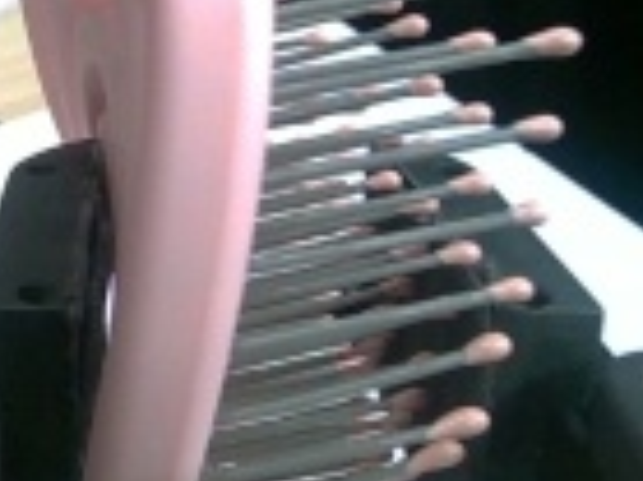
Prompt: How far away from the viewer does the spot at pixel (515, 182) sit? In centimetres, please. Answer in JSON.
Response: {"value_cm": 50}

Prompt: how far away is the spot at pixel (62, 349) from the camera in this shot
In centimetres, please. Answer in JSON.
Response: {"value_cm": 8}

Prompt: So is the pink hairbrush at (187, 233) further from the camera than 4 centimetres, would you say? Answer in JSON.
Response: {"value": true}

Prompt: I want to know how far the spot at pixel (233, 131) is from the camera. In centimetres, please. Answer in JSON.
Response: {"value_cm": 6}

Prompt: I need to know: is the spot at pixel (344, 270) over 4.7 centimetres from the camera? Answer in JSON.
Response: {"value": true}

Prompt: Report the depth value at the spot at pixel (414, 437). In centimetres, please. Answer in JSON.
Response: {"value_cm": 8}

